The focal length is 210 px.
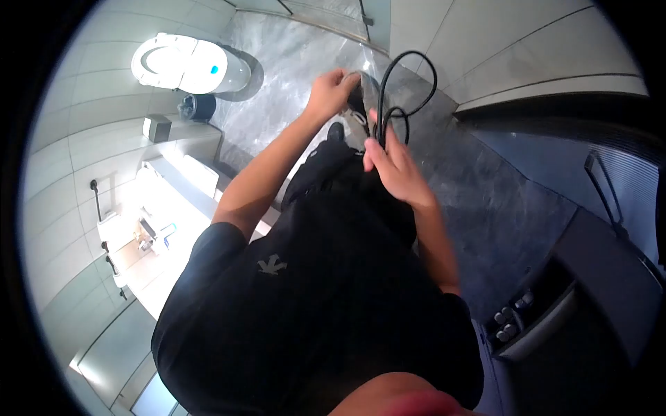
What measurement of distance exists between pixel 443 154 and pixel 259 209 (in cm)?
128.8

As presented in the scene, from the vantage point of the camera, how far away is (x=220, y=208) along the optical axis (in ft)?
1.019

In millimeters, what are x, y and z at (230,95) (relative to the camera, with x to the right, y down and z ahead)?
(-976, -1002, 1356)

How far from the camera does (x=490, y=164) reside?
1.228 metres

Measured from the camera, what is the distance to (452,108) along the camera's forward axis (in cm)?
113.2

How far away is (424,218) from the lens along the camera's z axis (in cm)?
32.1

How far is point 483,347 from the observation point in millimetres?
1416

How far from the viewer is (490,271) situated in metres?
1.552

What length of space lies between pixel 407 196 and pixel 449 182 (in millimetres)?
1238

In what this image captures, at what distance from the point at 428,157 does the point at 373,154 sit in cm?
117.0

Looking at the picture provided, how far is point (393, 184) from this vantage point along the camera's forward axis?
0.957 feet

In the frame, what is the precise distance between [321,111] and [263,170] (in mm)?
132

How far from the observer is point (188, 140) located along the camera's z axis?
1406 millimetres

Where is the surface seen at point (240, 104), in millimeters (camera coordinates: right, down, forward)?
(-872, -900, 1388)

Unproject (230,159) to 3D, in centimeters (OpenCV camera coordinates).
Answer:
(-98.9, -47.5, 155.3)

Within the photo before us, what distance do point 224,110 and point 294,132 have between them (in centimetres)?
166.1

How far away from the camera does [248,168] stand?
0.314m
